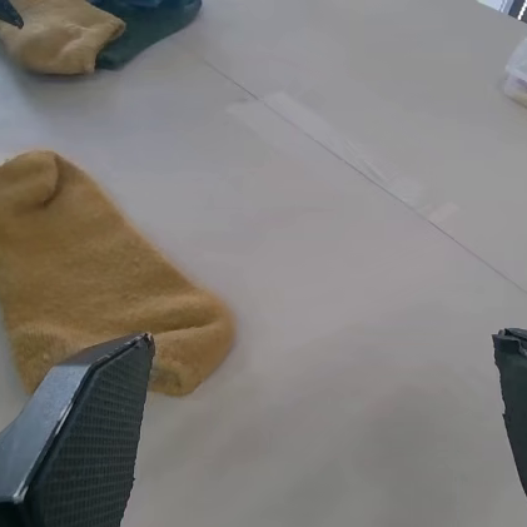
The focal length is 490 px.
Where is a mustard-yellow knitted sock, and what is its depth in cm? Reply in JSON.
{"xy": [63, 36], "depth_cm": 36.5}
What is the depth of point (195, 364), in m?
0.223
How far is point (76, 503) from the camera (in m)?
0.064
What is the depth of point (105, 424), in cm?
7.5
